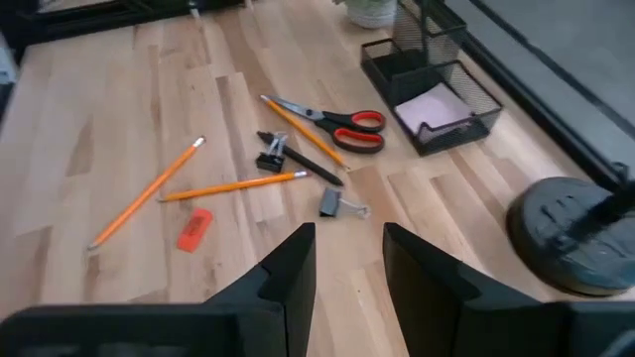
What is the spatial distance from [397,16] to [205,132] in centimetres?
32.1

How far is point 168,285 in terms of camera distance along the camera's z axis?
0.328 meters

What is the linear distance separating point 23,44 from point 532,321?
32.44 inches

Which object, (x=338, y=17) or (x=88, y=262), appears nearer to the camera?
(x=88, y=262)

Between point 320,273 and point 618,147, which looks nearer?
point 320,273

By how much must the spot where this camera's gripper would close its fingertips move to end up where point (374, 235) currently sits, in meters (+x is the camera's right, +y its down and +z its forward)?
(0.045, 0.043, 0.243)

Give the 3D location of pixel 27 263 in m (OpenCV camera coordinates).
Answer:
(-0.320, 0.091, 0.344)

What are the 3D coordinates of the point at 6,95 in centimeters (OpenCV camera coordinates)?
(-50.0, -13.2, 50.4)

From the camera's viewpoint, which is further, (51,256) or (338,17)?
(338,17)

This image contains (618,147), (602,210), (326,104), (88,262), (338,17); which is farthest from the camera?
(618,147)

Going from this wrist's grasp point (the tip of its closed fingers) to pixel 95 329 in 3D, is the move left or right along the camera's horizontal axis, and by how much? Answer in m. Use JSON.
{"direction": "left", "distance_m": 0.036}

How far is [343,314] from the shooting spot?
0.309 meters

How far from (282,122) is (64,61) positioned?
0.420m

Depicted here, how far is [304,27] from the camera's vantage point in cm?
58.7

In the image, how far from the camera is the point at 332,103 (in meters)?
0.469

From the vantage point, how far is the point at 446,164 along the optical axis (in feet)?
1.323

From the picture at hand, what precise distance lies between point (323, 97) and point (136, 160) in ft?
0.889

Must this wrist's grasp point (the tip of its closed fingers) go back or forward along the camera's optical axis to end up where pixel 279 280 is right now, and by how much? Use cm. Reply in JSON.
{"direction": "back", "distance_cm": 4.3}

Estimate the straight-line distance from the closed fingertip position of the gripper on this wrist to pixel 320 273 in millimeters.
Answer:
237

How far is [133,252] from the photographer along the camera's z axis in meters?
0.349

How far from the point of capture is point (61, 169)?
0.417 m

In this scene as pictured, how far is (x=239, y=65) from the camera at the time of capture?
1.734 ft

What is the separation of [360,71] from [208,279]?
37.0cm

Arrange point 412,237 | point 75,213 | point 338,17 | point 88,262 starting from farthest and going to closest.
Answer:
1. point 338,17
2. point 75,213
3. point 88,262
4. point 412,237

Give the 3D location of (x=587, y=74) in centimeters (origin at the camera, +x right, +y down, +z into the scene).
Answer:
(145.7, -57.6, 175.8)

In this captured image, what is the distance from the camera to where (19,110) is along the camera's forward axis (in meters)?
0.483

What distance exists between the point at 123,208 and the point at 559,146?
54.8 centimetres
